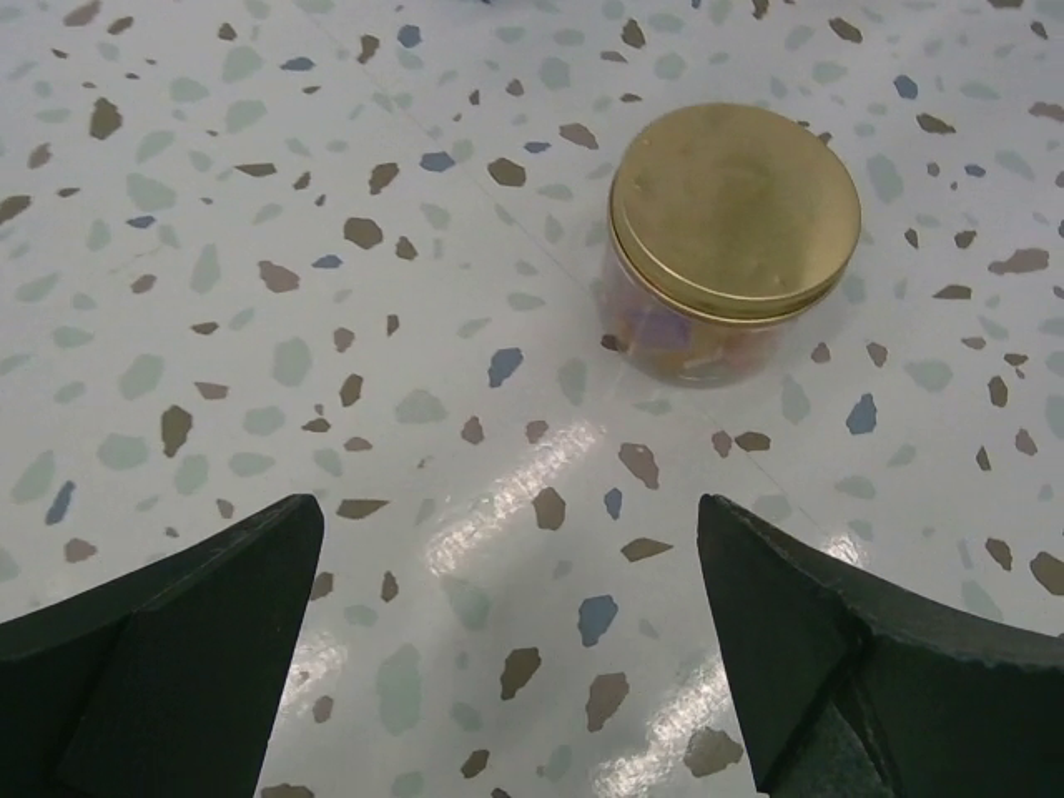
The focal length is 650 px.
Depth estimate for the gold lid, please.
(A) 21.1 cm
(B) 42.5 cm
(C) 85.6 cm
(A) 21.1 cm
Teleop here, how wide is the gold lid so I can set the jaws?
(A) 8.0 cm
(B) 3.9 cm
(A) 8.0 cm
